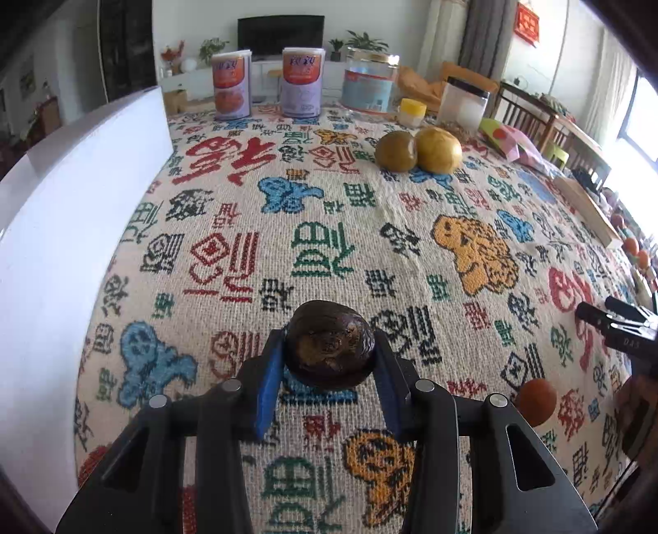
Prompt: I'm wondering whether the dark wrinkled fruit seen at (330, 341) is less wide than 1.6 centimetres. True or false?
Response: False

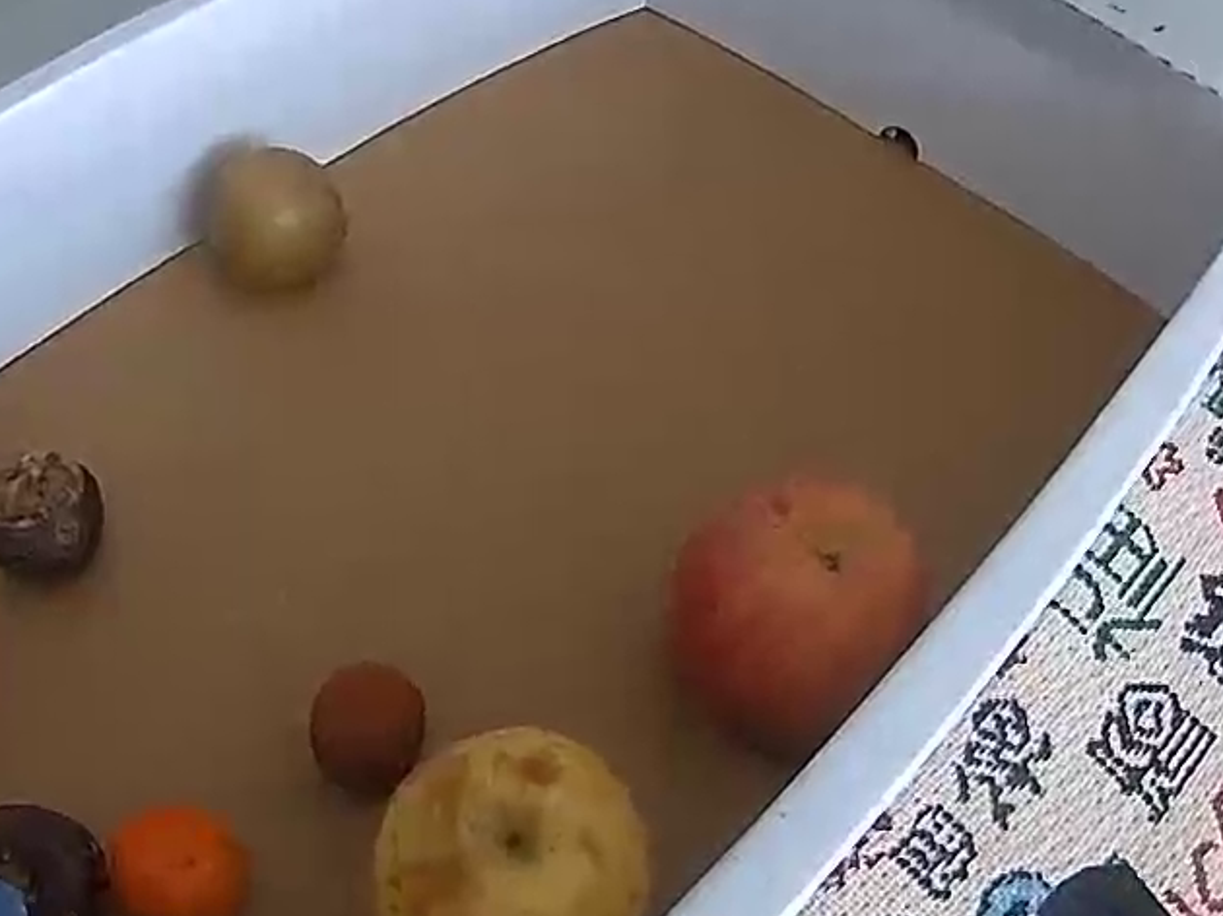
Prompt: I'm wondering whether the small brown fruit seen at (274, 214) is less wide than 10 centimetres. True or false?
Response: True

